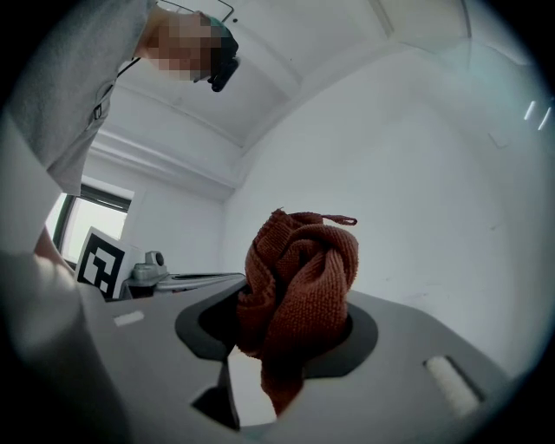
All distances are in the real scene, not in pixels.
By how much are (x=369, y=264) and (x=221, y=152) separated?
2.19m

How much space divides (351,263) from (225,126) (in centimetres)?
255.2

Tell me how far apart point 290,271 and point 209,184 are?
152.5 cm

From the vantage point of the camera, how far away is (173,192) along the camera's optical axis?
1233 millimetres

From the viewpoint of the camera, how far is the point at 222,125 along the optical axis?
183.6 cm

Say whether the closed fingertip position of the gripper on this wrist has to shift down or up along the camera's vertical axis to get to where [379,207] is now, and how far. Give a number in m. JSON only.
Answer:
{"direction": "up", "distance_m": 0.097}

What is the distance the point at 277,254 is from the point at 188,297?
0.06m

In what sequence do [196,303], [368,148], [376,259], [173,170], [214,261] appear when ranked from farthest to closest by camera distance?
[214,261] → [173,170] → [368,148] → [376,259] → [196,303]

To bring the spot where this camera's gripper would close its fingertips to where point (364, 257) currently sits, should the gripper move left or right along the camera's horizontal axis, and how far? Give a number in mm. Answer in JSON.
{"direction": "right", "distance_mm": 363}

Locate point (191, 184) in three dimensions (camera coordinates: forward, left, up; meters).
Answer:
(1.267, 0.943, 0.374)

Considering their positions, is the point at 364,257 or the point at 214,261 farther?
the point at 214,261

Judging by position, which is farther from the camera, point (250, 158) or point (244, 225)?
point (250, 158)

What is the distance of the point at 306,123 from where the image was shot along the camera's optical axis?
89.8cm

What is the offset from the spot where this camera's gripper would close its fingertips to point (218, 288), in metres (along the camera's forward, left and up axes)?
(-0.027, 0.034, 0.005)

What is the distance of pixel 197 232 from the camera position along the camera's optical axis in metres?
1.34

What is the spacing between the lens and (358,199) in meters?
0.53

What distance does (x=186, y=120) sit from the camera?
4.800 feet

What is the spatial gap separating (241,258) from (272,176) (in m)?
0.75

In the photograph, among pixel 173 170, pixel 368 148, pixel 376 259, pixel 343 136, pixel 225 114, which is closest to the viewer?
pixel 376 259

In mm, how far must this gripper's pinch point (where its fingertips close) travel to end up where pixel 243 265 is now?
1038

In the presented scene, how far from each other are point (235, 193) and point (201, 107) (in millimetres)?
1563

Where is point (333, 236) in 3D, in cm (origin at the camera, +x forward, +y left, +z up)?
(7.3, -3.3, -1.1)

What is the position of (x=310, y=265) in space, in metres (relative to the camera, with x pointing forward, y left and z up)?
(0.070, -0.019, -0.027)

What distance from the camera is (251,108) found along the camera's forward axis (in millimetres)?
1654

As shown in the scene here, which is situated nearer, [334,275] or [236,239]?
[334,275]

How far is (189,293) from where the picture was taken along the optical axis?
66 millimetres

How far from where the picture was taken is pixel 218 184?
1.36 metres
